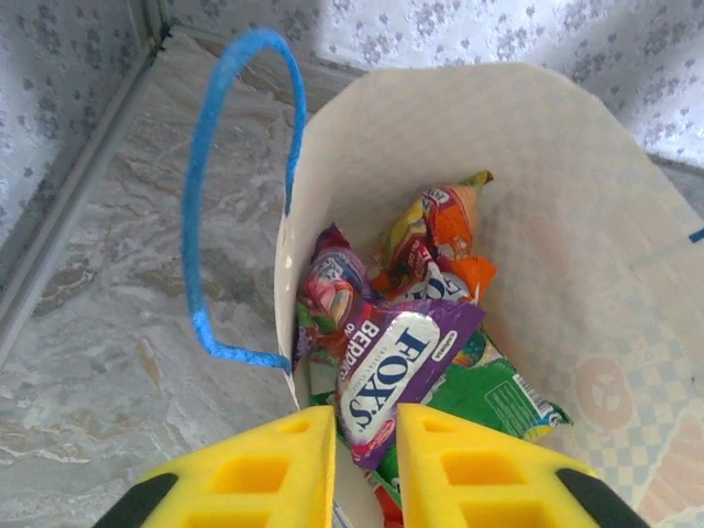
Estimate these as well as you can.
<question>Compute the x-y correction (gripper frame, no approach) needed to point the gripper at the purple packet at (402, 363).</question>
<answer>Right 2.5 centimetres and down 10.5 centimetres.</answer>
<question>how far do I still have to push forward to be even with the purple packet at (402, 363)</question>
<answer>15.4 centimetres.</answer>
